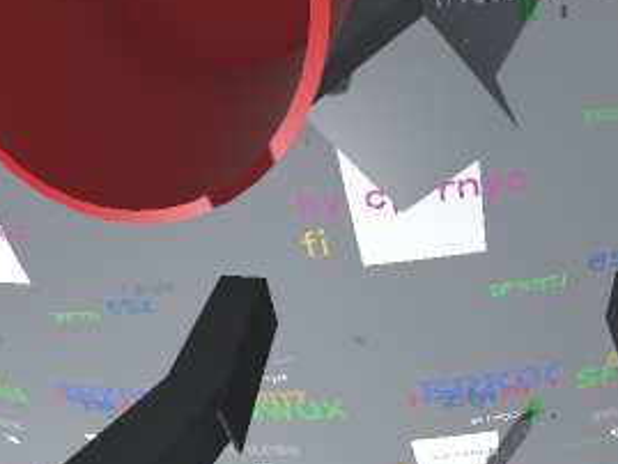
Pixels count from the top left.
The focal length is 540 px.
Can you measure the bolt at pixel x=506, y=451 to the cube at pixel x=410, y=102 (m)? Digits only.
0.225
Estimate depth: the bolt at pixel x=506, y=451. In m, please. Digits only.
0.270
Where along the depth axis is the cube at pixel x=410, y=102, counting from the camera (m)? Digits only.
0.127
Tell me the distance from the camera to pixel x=102, y=292. In m, please. Digits only.
0.245
Can you tell how far pixel x=552, y=446 is from the camera (m)? Digits only.
0.282
